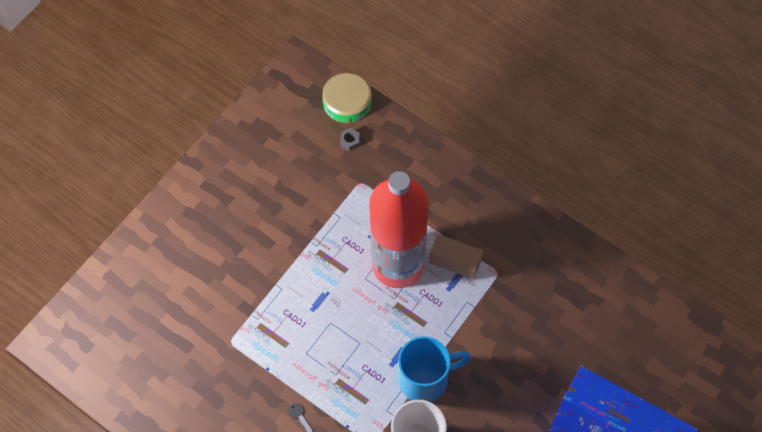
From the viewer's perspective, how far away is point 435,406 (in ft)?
6.210

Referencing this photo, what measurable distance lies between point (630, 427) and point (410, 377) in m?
0.389

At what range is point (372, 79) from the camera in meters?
3.145

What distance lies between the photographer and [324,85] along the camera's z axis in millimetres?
2187

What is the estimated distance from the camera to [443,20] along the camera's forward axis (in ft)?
10.551

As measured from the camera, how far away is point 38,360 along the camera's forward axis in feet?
6.621

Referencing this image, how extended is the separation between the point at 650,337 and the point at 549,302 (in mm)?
169

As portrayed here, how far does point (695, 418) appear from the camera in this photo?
1971 millimetres

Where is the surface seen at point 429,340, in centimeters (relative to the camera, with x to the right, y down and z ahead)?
(7.5, 19.2, 193.9)

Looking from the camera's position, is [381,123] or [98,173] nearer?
[381,123]

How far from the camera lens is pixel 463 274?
6.789 feet

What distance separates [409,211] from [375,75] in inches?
53.57

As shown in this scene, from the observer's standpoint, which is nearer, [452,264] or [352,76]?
[452,264]

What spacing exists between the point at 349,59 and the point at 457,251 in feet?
4.029

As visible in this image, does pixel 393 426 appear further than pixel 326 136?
No

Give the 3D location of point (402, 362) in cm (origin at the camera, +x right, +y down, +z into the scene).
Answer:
(3.3, 22.9, 197.2)

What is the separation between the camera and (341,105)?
2167 mm
